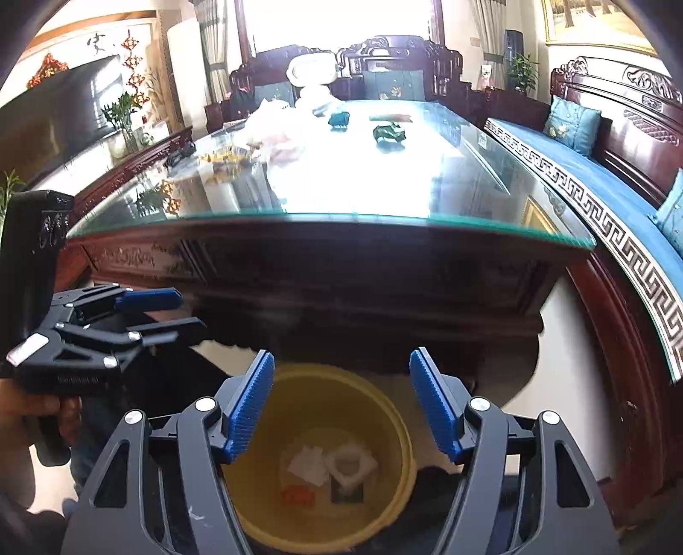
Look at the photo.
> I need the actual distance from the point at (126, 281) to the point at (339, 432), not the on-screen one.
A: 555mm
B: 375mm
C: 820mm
A
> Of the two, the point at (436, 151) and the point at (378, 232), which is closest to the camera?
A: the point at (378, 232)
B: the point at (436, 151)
A
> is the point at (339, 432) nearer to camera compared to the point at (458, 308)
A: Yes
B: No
B
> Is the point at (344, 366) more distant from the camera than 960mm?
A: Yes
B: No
B
